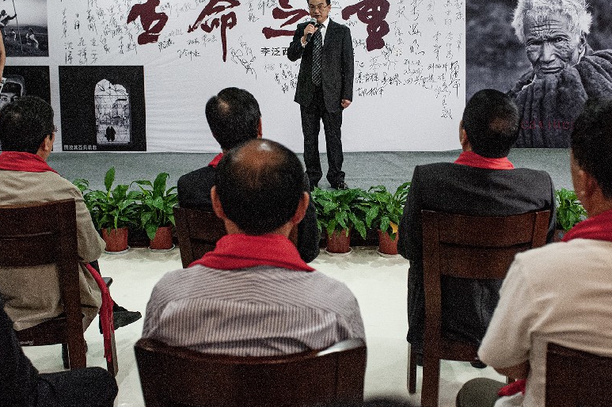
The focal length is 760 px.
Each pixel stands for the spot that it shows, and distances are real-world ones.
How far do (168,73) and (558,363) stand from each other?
6.26 m

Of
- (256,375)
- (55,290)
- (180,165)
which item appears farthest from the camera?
(180,165)

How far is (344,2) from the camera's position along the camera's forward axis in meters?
6.79

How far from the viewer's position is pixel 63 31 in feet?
22.5

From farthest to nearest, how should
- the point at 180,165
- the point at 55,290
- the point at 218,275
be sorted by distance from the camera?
the point at 180,165
the point at 55,290
the point at 218,275

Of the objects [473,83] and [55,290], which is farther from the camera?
[473,83]

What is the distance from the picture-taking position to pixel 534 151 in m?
6.98

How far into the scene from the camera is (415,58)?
6.94 m

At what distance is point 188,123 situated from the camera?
700cm

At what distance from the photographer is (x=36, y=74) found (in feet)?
22.5

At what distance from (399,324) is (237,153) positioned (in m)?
1.83

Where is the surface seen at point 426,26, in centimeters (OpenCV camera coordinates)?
(111, -163, 692)

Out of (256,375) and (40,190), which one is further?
(40,190)

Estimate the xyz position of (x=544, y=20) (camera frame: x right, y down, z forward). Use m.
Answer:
(2.24, -1.72, 7.04)

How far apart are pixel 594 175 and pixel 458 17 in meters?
6.02

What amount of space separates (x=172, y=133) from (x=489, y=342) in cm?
604

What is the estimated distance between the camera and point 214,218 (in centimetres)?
212

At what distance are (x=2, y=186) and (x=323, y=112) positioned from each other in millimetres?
3044

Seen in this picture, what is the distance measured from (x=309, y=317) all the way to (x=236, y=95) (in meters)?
1.22

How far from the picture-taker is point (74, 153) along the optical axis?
22.5ft

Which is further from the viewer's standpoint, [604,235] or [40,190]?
[40,190]

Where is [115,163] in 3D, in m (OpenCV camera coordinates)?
(-1.59, -0.33, 6.37)

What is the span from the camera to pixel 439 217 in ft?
6.38
